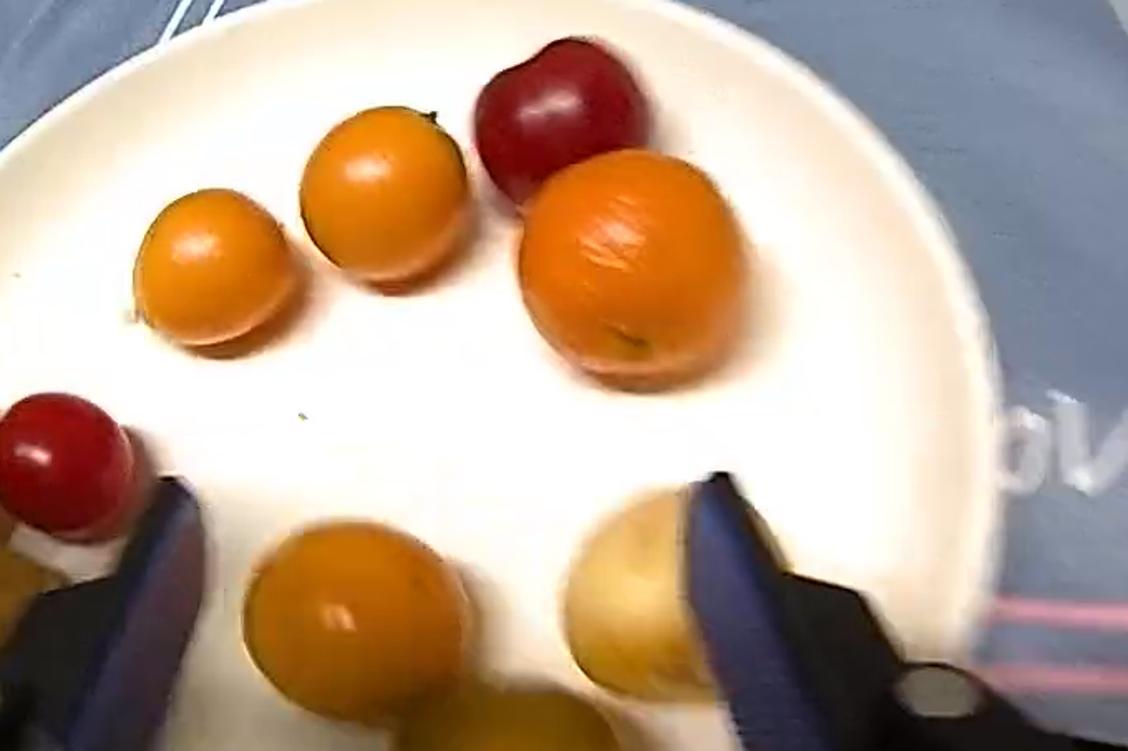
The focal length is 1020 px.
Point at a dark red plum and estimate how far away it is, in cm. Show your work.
Location: (561, 115)
Edge pixels: (478, 156), (635, 76)
Apparent size = √((635 - 478)² + (156 - 76)²) = 176 px
True size ≈ 3.8 cm
Distance from the camera = focal length × true size / apparent size = 1020 × 3.8 / 176 = 22.0 cm
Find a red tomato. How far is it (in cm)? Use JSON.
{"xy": [58, 465], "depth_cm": 19.7}
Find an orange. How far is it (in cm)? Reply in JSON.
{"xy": [355, 617], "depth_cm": 15.4}
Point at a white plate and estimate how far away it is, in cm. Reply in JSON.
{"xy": [861, 218], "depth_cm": 19.5}
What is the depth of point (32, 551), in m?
0.210
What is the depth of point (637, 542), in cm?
15.1
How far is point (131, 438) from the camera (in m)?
0.227
